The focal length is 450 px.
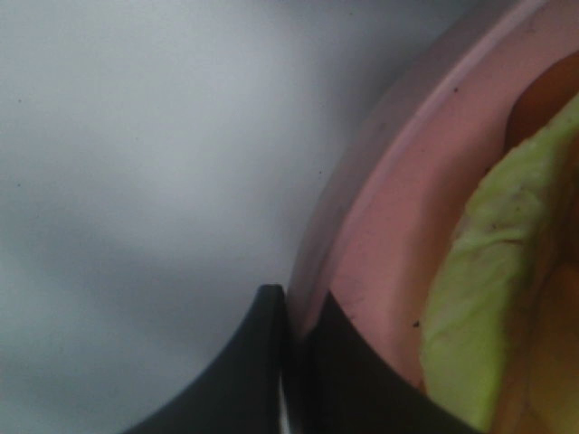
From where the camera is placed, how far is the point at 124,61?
0.175 metres

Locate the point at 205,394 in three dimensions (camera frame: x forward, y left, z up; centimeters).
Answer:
(6.9, 1.3, -3.0)

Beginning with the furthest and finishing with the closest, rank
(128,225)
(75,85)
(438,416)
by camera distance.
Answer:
(128,225), (75,85), (438,416)

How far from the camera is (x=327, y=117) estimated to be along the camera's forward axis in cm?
21.1

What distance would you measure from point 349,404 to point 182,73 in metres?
0.152

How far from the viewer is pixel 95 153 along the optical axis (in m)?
0.180

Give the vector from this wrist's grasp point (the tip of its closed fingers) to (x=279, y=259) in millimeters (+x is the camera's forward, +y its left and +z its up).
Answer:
(101, 5, 2)

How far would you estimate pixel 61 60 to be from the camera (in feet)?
0.550

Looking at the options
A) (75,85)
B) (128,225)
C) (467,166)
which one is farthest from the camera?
(128,225)

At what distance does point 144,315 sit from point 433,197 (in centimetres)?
14.7

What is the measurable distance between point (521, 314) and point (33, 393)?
0.196 metres

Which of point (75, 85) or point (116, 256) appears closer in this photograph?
point (75, 85)

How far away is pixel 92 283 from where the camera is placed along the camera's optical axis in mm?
193

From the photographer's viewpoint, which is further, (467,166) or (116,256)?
(116,256)

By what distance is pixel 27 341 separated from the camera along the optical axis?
191 mm

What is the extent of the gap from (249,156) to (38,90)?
0.277 ft

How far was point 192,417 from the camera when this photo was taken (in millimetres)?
63

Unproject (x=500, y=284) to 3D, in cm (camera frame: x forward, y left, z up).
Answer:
(11.7, -5.4, -2.2)

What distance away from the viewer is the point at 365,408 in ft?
0.215

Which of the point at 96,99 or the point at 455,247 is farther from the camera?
the point at 96,99

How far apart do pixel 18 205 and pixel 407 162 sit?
0.489 feet

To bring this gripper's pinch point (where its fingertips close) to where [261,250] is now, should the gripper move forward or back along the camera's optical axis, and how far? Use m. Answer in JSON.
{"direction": "forward", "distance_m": 0.097}

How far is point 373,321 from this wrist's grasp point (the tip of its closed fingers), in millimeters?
23

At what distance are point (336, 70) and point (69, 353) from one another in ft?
0.565

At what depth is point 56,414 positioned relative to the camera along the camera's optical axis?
8.02 inches

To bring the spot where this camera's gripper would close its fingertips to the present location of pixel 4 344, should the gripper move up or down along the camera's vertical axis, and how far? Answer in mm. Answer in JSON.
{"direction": "down", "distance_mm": 28}

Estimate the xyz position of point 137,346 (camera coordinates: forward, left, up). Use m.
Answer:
(0.208, 0.070, -0.067)
